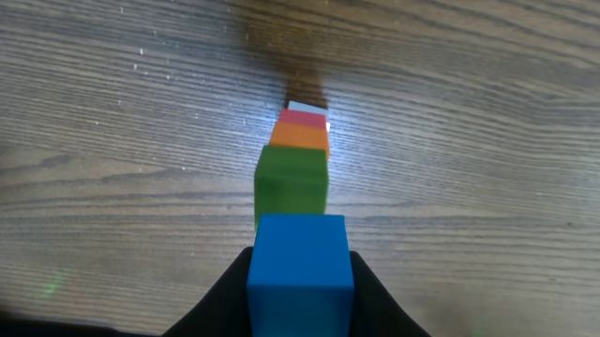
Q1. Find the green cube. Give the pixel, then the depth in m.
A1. [292, 188], 0.110 m

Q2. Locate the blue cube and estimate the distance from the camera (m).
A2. [300, 257], 0.078 m

